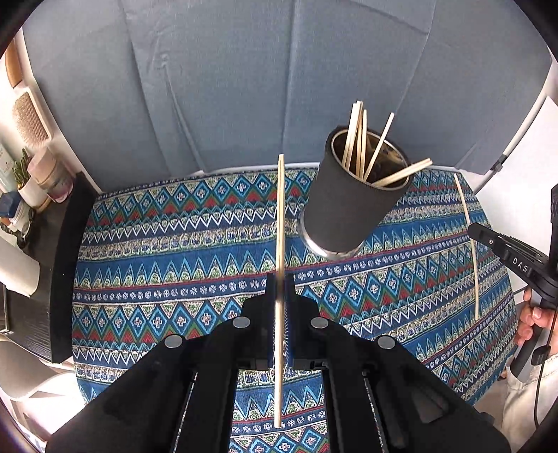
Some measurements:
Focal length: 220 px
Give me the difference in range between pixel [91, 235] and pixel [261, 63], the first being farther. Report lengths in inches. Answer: 3.0 inches
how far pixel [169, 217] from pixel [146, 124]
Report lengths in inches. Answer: 6.3 inches
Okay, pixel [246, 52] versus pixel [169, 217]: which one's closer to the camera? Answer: Pixel [246, 52]
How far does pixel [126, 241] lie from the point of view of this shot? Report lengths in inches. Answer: 12.1 inches
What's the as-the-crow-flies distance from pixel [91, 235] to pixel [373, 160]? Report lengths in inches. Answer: 19.0 inches
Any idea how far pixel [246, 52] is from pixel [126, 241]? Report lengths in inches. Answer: 13.6 inches
